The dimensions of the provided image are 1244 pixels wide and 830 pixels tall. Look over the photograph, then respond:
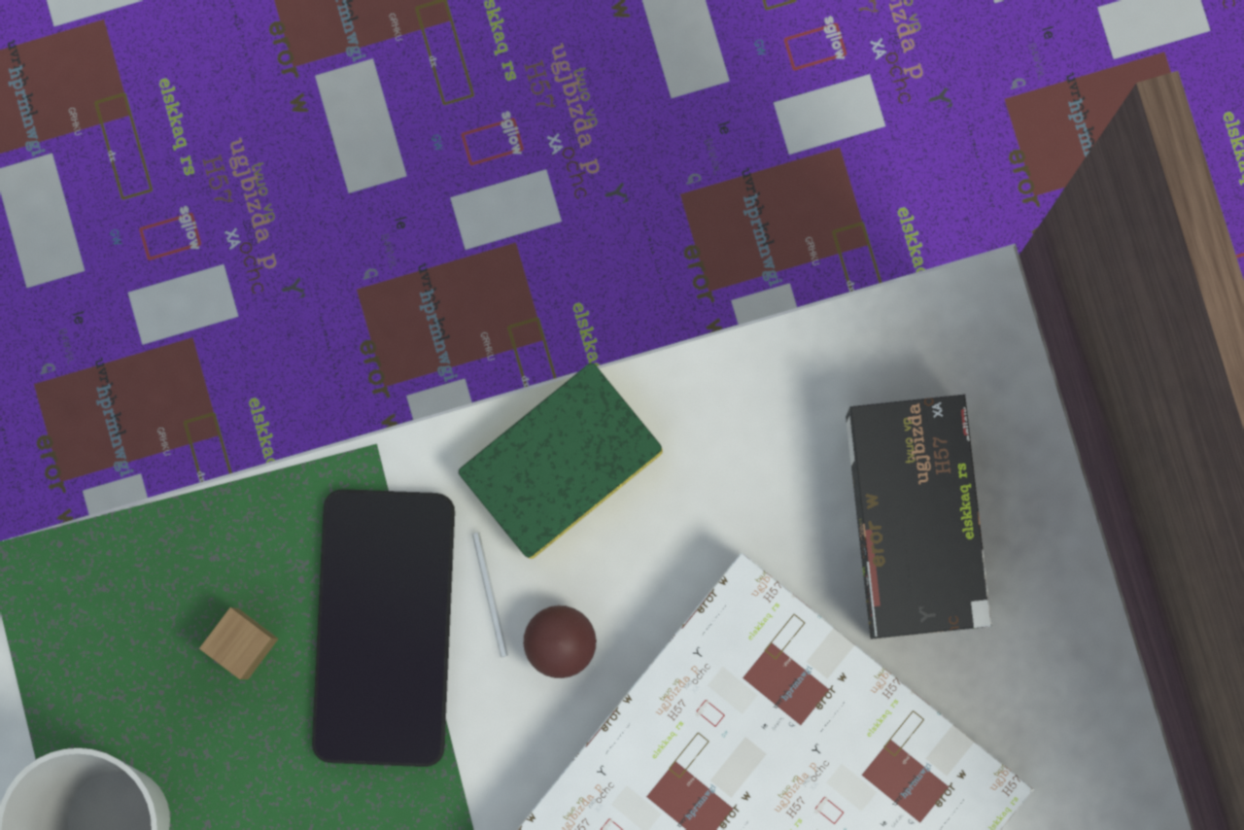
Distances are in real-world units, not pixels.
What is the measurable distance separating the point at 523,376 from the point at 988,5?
1.630ft

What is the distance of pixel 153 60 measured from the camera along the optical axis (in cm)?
258.6

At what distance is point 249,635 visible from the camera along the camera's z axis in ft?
5.864

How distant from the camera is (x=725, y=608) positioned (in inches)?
69.22

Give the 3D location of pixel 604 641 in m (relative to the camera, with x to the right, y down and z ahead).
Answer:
(-0.011, 0.134, 1.811)

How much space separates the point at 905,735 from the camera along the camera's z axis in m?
1.749

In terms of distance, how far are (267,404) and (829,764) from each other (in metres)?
0.932

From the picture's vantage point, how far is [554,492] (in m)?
1.790

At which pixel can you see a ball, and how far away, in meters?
[559,641], 1.769 meters

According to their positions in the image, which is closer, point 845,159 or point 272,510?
point 272,510

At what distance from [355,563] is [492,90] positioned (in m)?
0.844

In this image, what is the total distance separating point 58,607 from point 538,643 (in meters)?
0.291

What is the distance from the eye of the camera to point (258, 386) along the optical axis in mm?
2559

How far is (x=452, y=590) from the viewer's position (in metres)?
1.817

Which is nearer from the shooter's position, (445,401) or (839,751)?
(839,751)

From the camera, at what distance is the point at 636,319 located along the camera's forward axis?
2.552 metres

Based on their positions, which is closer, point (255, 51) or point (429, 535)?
point (429, 535)

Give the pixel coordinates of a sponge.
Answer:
(561,461)

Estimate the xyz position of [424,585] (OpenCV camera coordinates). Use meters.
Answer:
(-0.116, 0.100, 1.808)
